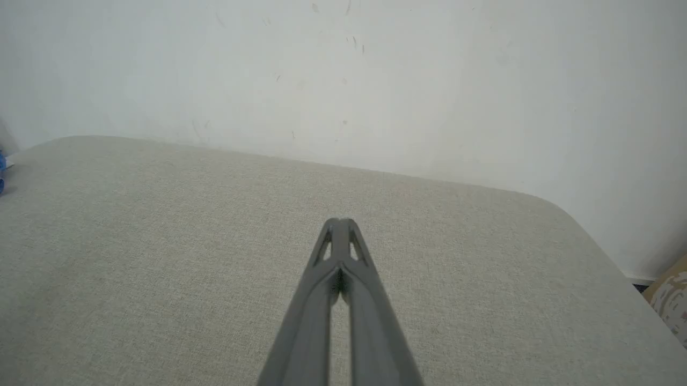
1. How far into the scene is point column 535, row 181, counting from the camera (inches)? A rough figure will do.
about 24 inches
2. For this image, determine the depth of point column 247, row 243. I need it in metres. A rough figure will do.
about 0.30 metres
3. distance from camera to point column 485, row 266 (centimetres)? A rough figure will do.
about 31 centimetres
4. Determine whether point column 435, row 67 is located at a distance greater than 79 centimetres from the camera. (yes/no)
no
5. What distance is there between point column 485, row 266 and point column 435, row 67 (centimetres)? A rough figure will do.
about 39 centimetres
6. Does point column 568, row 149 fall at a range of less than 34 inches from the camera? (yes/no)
yes
